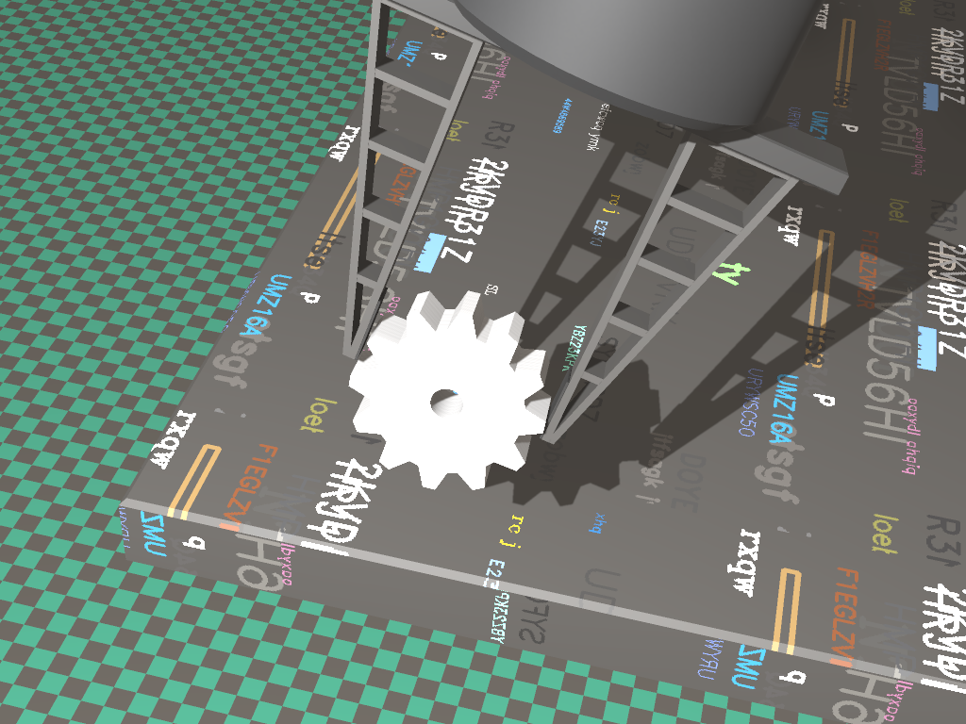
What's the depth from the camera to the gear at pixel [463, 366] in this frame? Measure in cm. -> I'd say 38.2 centimetres.
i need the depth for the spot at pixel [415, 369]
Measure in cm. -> Depth: 38.4 centimetres.
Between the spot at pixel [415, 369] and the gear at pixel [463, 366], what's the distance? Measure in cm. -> Around 1.2 centimetres, point to point.
